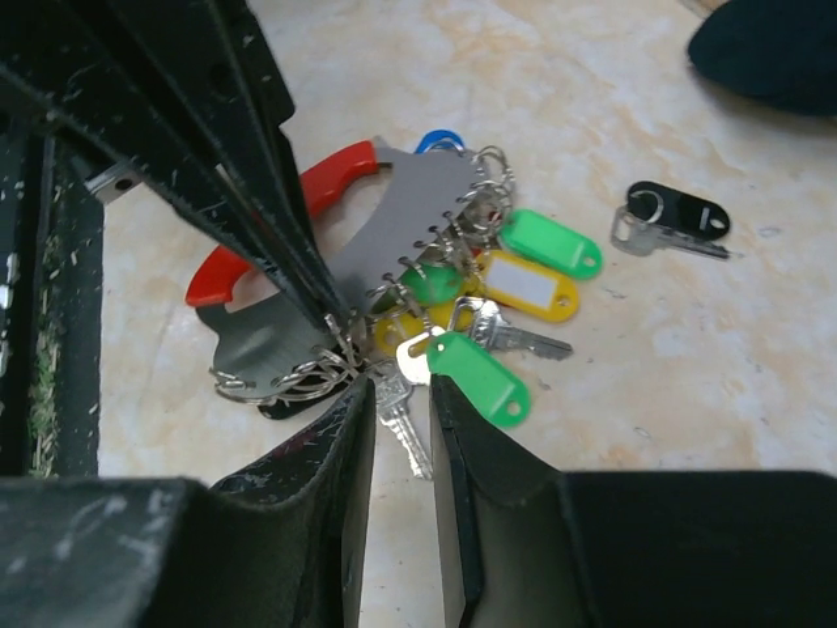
If this image were shown on a transparent display and viewed from its front, is the black tag at pixel [663, 206] to the left or right of the red grip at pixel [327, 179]?
(A) left
(B) right
(B)
A guess about which side of the black tag at pixel [663, 206] the red grip is on turned out incorrect. Which side was guessed, right or left?
(A) left
(B) right
(B)
